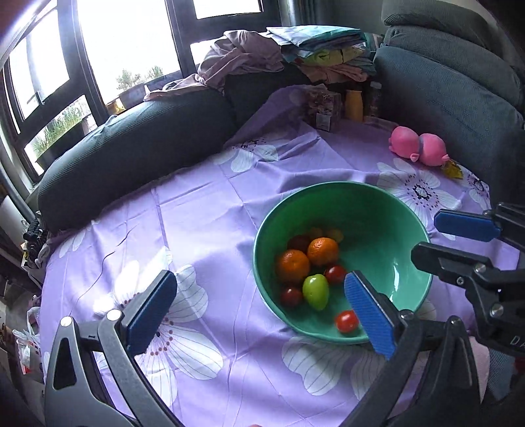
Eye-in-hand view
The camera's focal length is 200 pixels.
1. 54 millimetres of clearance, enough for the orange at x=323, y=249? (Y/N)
Y.
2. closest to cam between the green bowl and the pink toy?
The green bowl.
